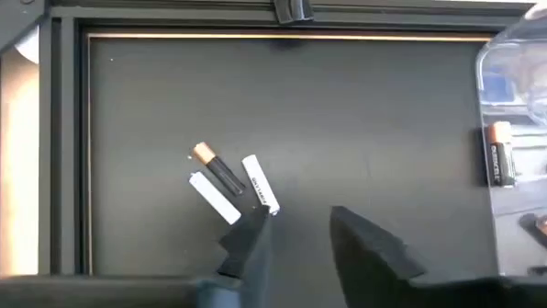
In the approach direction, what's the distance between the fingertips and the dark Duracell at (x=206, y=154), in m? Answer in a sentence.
Only counting the approach direction, the dark Duracell at (x=206, y=154) is forward of the fingertip plane by 0.107 meters.
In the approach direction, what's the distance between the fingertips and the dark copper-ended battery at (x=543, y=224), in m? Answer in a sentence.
Only counting the approach direction, the dark copper-ended battery at (x=543, y=224) is forward of the fingertip plane by 0.110 meters.
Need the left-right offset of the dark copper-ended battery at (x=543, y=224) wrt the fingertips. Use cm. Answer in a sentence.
Centering the tool tip on the dark copper-ended battery at (x=543, y=224) calls for a sideways translation of 20.7 centimeters to the right.
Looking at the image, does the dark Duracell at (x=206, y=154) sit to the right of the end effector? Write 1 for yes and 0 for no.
0
